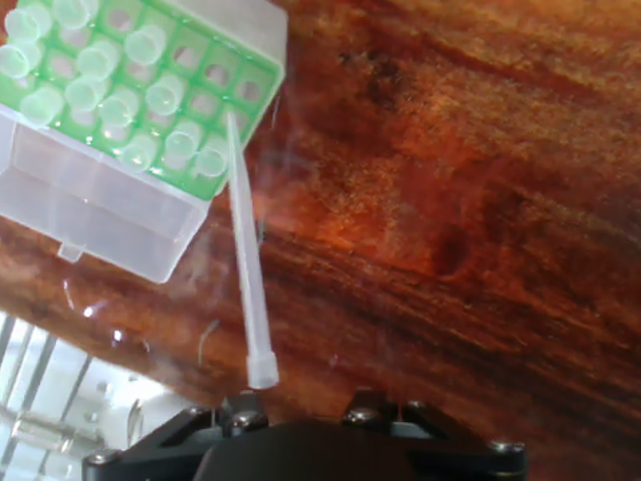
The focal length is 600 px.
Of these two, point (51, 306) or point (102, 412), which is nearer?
point (51, 306)

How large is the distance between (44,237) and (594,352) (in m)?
0.508

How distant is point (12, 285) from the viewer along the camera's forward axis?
540mm

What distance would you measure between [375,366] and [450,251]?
5.79 inches

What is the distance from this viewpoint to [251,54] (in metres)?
0.292

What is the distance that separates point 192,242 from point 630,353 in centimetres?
42.0

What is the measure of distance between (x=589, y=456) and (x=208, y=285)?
449mm

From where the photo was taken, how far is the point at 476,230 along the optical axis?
505 millimetres

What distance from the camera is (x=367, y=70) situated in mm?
430

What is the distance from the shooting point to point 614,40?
1.371ft

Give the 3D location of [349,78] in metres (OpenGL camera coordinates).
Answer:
(0.021, 0.117, -0.434)

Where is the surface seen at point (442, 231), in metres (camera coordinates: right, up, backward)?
(0.102, 0.007, -0.505)

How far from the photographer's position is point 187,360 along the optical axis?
58.5 centimetres

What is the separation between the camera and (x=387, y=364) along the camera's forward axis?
1.935ft

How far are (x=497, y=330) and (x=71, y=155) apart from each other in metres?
0.394

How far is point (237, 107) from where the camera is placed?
0.306 metres

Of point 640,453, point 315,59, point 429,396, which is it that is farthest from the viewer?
point 640,453

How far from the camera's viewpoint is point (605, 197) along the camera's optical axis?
0.485 metres

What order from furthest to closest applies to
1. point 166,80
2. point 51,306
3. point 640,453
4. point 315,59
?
point 640,453, point 51,306, point 315,59, point 166,80

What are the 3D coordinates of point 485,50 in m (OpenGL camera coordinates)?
(0.115, 0.133, -0.422)

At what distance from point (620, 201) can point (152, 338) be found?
426mm

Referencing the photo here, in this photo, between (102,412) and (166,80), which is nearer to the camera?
(166,80)
